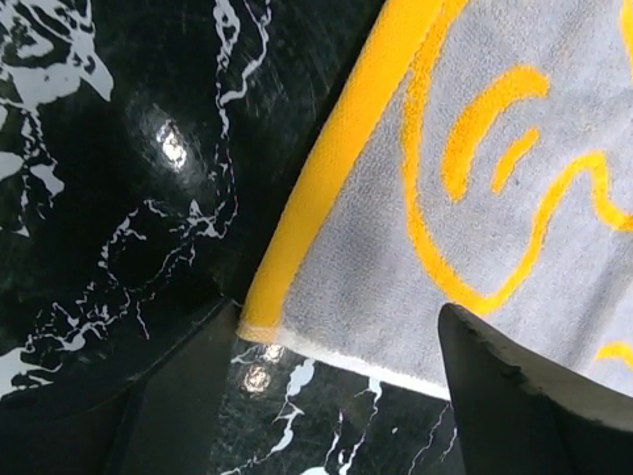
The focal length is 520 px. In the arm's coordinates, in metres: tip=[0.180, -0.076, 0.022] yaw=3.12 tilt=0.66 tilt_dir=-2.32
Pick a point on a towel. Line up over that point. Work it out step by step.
Towel: at (533, 158)
Going straight down, the gripper lands at: (311, 293)
Error right in the image ≈ 0.090 m
Error up in the image ≈ 0.036 m
Image right, in the arm's axes = (cos(yaw), sin(yaw)) = (cos(3.12), sin(3.12)) = (-1.000, 0.022)
Image up, in the arm's axes = (-sin(yaw), cos(yaw)) = (-0.022, -1.000)
Move = error right * image right + error up * image up = 0.090 * (-1.000, 0.022) + 0.036 * (-0.022, -1.000) = (-0.091, -0.034) m
Target = tip + move = (0.180, -0.076) + (-0.091, -0.034) = (0.089, -0.110) m
Distance to move = sqrt((-0.091)^2 + (-0.034)^2) = 0.097 m
Already lined up (within 0.02 m)? 0.097 >= 0.02, so no
